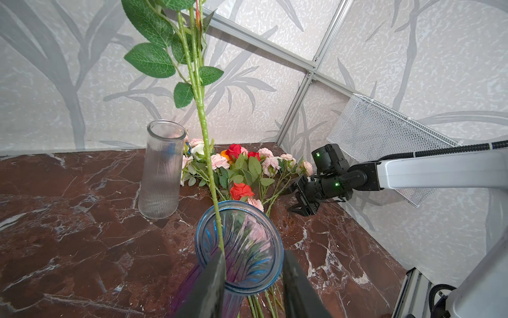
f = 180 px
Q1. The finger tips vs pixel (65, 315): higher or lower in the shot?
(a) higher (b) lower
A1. a

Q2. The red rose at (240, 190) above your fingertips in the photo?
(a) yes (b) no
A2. a

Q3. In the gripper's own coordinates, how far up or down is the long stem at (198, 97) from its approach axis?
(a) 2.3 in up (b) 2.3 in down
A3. a

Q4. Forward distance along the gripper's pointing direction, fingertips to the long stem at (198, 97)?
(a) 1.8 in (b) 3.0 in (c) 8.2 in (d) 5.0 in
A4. d

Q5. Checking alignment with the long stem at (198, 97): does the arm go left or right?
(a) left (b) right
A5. a

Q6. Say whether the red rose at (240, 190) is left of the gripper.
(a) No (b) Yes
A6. b

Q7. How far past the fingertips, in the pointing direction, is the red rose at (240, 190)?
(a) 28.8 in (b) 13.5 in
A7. b

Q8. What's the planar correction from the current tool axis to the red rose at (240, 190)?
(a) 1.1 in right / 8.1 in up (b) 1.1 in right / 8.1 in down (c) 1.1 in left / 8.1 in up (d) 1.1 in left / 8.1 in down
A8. d

